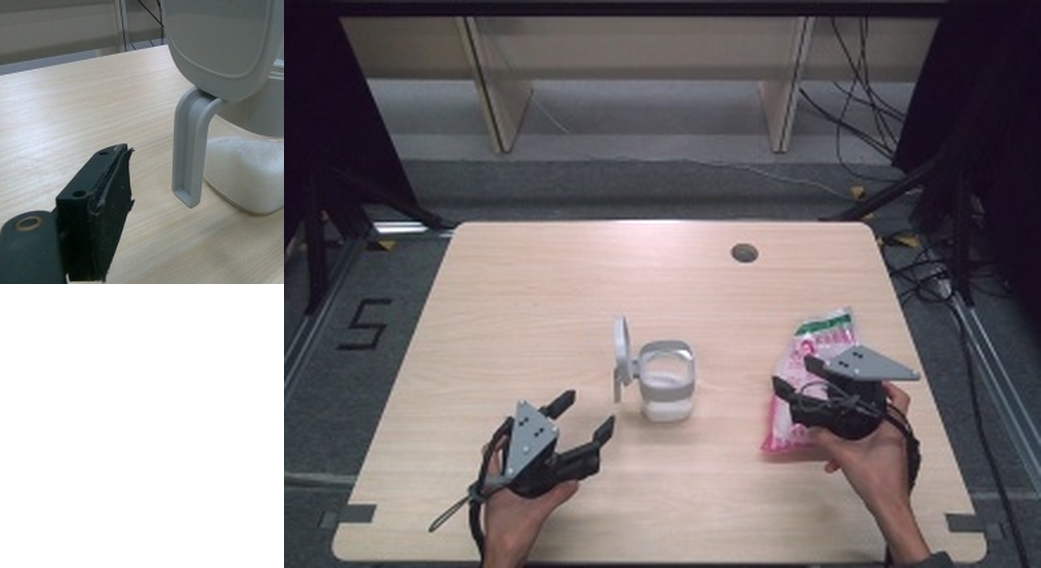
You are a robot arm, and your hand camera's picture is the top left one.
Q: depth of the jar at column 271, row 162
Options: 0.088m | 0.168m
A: 0.168m
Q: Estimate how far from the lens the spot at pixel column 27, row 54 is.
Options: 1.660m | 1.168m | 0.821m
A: 1.660m
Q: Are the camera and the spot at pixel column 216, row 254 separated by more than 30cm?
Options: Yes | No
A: No
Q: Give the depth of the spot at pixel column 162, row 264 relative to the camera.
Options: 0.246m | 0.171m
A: 0.171m
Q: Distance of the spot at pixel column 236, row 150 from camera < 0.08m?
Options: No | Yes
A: No
